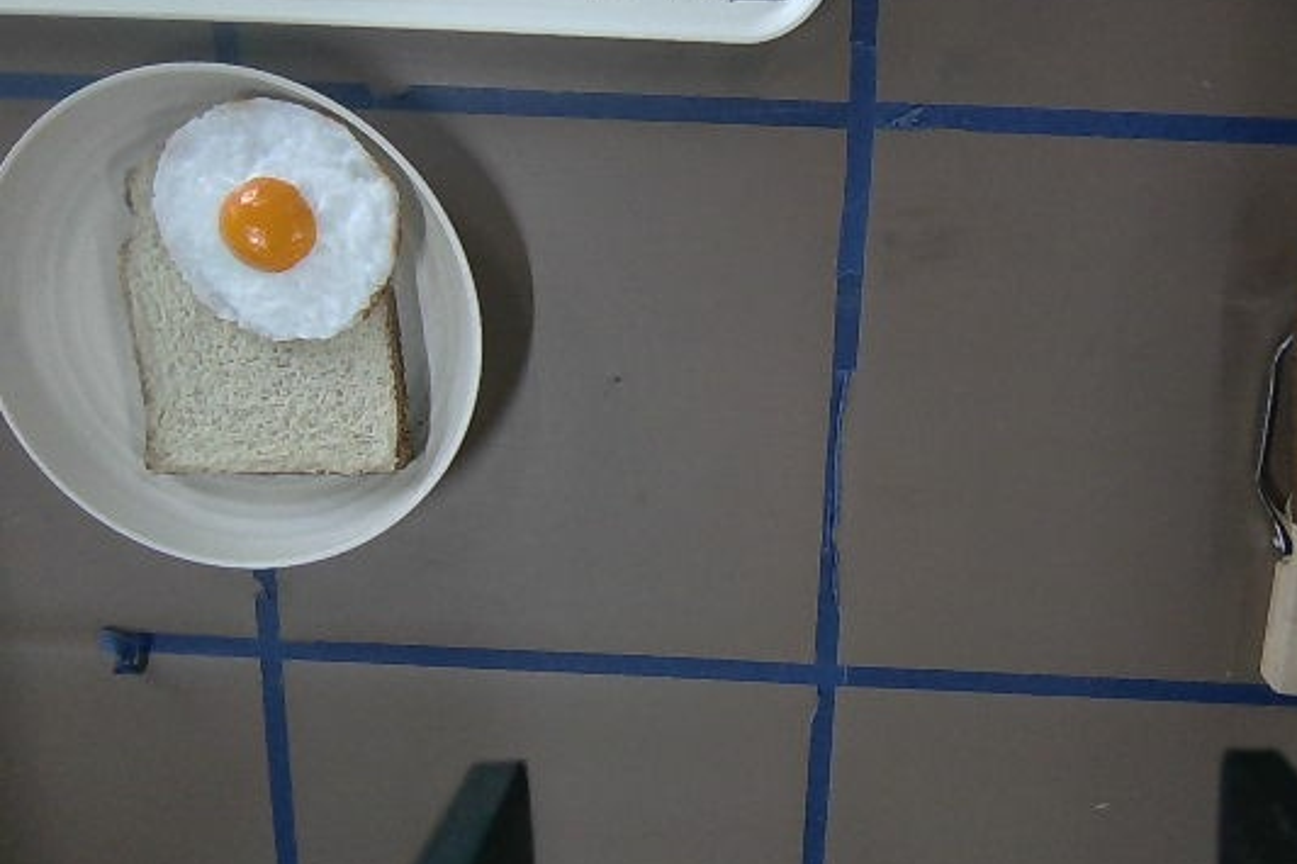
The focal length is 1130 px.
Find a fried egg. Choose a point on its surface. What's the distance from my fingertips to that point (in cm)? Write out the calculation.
Where the fingertips would meet: pixel (866, 780), depth: about 16.0 cm
Fried egg: pixel (278, 215), depth: about 41.8 cm
Forward = object depth - fingertip depth = 41.8 - 16.0 = 25.8 cm
Right of the fingertips: about -19.8 cm
Down from the fingertips: about -11.6 cm
Straight-line distance = sqrt(forward^2 + right^2 + down^2) = sqrt(25.8^2 + (-19.8)^2 + (-11.6)^2) = 34.5 cm
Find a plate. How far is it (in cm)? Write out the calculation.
Pixel: (74, 410)
Edges: (240, 66), (240, 565)
Apparent size = 565 - 66 = 499 px
Actual size: about 19.7 cm
Distance from the camera = focal length * actual size / apparent size = 1130 * 19.7 / 499 = 44.6 cm
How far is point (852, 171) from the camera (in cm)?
44.0
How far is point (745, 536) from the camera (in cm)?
47.9
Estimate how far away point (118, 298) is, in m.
0.45
